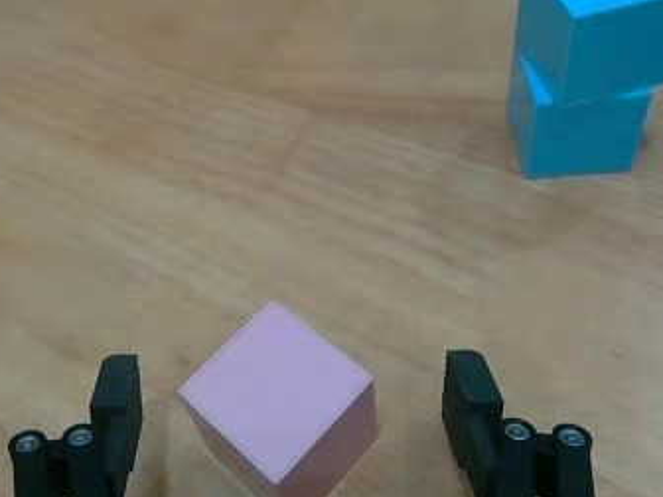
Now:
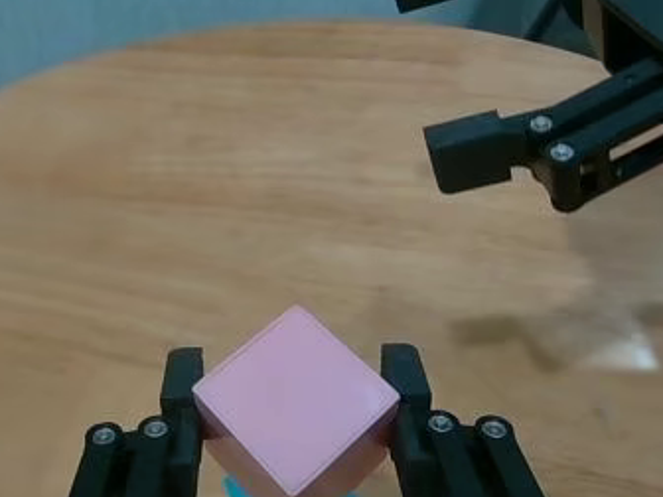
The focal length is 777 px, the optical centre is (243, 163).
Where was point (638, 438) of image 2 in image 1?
out of view
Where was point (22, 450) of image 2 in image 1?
[256, 30]
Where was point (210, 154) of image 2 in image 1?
out of view
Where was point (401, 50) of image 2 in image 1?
out of view
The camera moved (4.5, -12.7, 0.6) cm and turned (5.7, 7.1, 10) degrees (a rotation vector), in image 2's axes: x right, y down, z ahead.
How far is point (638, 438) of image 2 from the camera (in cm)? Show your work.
In image 1: out of view, so can't triangulate
Estimated depth ≈ 24.7 cm
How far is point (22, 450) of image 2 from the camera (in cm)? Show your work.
In image 1: (256, 30)
Lens distortion: small
Without the rotation = (256, 30) rotated by (-5.7, -7.1, -10) degrees = (144, 116)
Disparity in y = 116 − 450 = -334 px
Pixels from centre = 116 − 163 = -47 px
Depth = (focal length × move down − pixels from centre × move ahead) ÷ disparity = (777 × (-12.7) − (-47) × 0.6) ÷ (-334) = (-9867.9 − (-28.2)) ÷ (-334) = -9839.7 ÷ (-334) = 29.5 cm
